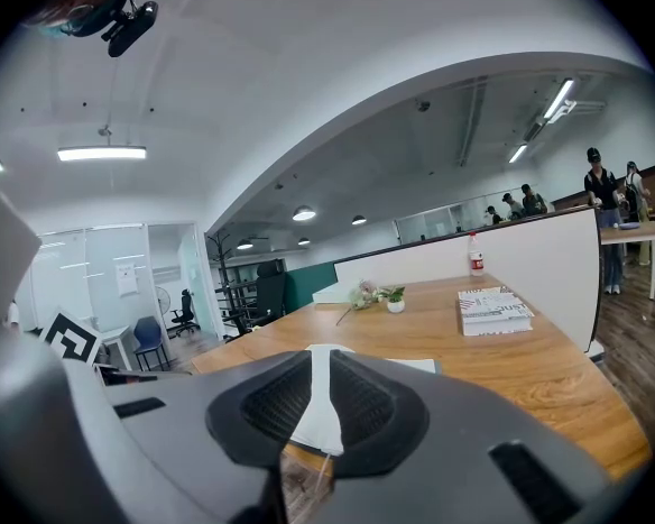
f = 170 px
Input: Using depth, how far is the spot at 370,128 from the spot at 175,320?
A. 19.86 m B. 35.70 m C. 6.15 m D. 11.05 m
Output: C
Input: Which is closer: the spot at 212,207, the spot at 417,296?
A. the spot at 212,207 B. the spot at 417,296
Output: B
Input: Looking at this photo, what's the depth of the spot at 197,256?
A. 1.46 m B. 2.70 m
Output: B
